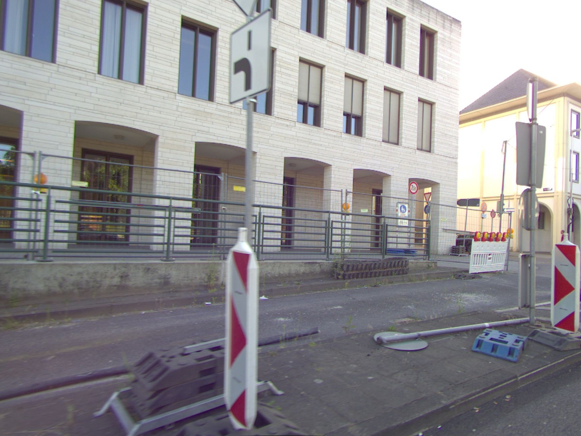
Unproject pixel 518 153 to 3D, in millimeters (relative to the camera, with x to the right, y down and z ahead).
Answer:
(3313, -899, 5250)

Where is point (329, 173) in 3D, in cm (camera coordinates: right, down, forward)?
(168, -185, 1547)

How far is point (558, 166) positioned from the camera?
1027 inches

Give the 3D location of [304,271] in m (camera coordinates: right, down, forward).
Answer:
(0.33, 1.24, 8.55)

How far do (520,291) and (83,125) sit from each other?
12.6m

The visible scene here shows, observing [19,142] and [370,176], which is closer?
[19,142]

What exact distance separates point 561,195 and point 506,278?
69.4 ft

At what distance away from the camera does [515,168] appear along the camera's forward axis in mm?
5193

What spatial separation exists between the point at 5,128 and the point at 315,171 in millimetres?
12583

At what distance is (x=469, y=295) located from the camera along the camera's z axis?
7.61 metres

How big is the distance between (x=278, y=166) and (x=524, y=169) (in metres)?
9.75

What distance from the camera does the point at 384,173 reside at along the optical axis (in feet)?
57.7

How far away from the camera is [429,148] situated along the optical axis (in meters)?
19.1

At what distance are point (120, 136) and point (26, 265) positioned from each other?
8.17 meters

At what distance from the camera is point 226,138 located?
1299 cm

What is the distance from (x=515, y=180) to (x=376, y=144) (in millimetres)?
12079

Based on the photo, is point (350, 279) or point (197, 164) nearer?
point (350, 279)

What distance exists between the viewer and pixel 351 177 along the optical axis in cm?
1972

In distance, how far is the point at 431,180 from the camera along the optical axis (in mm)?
19440

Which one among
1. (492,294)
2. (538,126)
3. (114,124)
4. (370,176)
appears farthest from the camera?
(370,176)

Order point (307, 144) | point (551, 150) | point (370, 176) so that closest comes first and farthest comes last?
point (307, 144) → point (370, 176) → point (551, 150)

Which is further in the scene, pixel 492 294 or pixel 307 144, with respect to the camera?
pixel 307 144

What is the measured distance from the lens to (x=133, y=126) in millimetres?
11455
